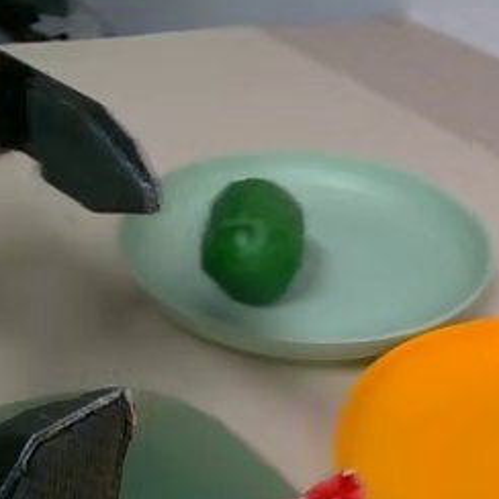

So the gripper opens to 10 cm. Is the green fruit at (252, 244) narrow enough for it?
yes
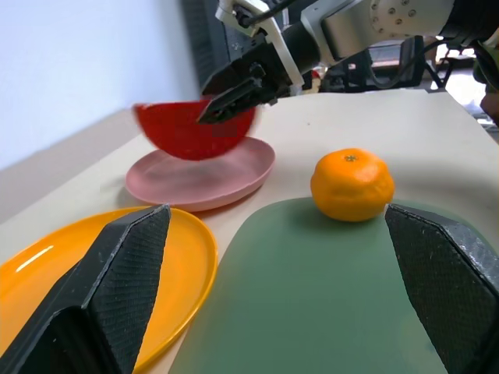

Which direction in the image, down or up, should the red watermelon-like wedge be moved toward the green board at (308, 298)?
down
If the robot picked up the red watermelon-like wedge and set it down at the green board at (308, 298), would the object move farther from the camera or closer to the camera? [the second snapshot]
closer
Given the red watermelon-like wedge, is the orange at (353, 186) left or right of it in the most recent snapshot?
right
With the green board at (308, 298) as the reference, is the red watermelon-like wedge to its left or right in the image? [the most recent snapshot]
left
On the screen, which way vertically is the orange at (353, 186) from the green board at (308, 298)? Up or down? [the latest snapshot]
up
